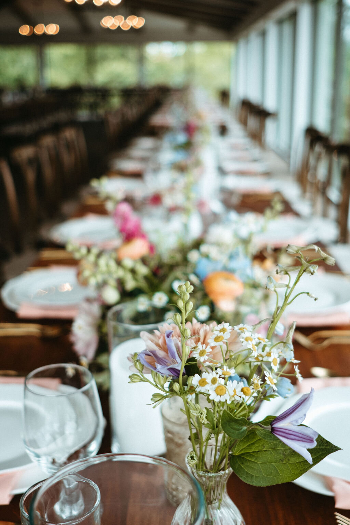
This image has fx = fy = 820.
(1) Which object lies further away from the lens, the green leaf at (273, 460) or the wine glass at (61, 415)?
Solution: the wine glass
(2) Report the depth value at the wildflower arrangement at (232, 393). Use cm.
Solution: 64.1 centimeters
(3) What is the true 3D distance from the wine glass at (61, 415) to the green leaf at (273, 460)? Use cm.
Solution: 23.4 centimeters
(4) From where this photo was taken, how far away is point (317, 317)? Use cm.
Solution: 118.0 centimeters
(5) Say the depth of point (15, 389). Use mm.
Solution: 976 millimeters
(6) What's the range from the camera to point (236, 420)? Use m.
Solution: 0.657 meters
